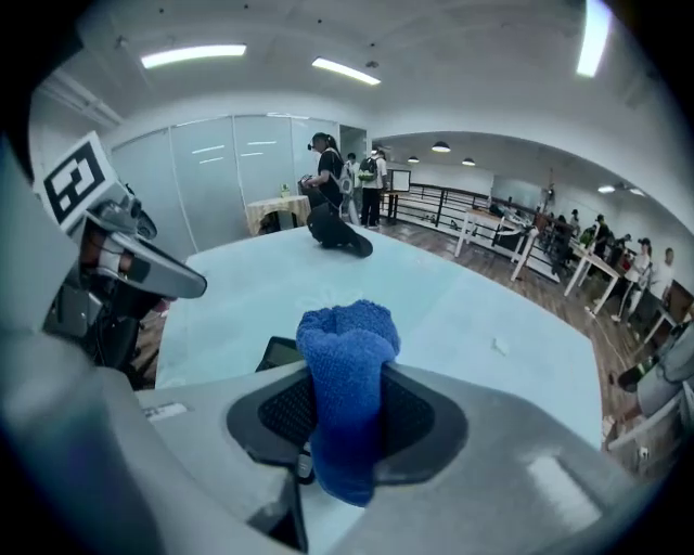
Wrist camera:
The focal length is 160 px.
Guess how far the cap at (338, 236) is from the lens. In inches, please.
~19 inches.

Guess how far the calculator at (280, 352) is from the lens. In inches, please.
~7 inches.

Guess how far the cloth at (347, 401) is from the lens. In inches, please.
~3 inches.

Guess how far pixel (282, 333) is from the lens. In inches, please.
~10 inches.

